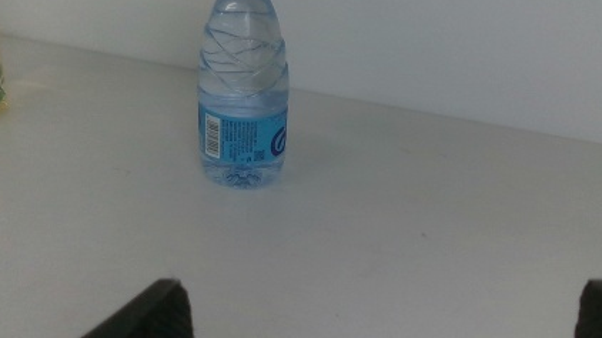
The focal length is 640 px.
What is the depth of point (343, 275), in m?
0.41
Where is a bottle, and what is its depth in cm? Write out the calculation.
Position in the image: (244, 84)
Opposite edges: (200, 71), (287, 71)
Span in the image = 287 - 200 = 87 px
Actual span ≈ 6.0 cm
Distance from the camera = focal length · actual span / span in the image = 640 · 6.0 / 87 = 44.1 cm
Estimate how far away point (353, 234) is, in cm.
44.7
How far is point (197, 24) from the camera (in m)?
0.67
